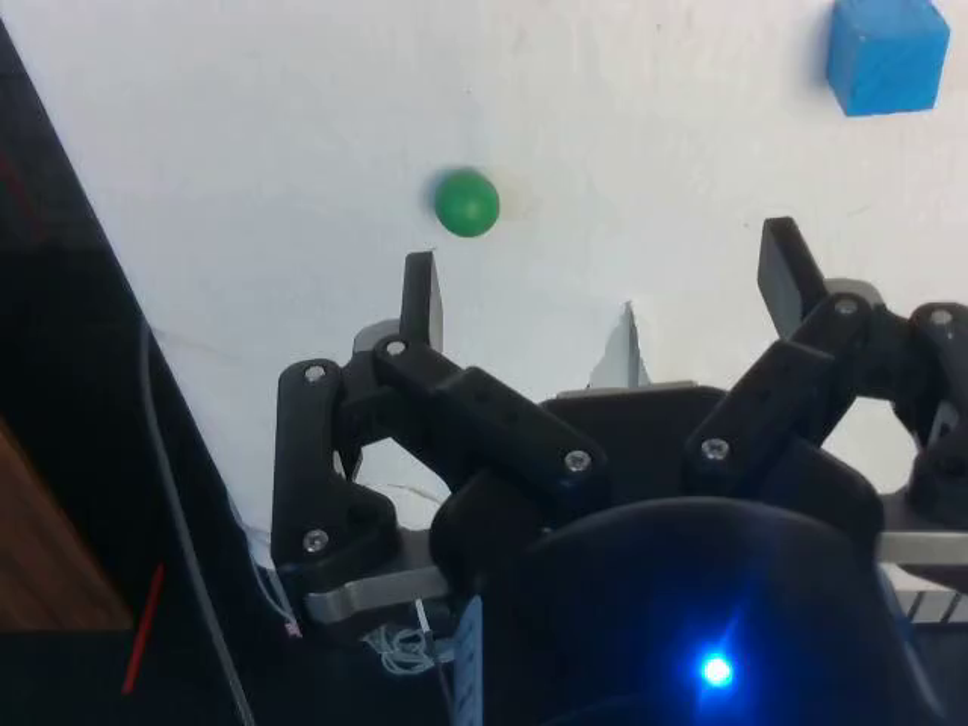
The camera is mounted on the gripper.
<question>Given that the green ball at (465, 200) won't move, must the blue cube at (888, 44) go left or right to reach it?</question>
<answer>left</answer>
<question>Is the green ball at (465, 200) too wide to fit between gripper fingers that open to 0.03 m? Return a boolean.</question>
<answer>true</answer>
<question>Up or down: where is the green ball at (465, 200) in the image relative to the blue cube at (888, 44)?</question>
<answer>down</answer>
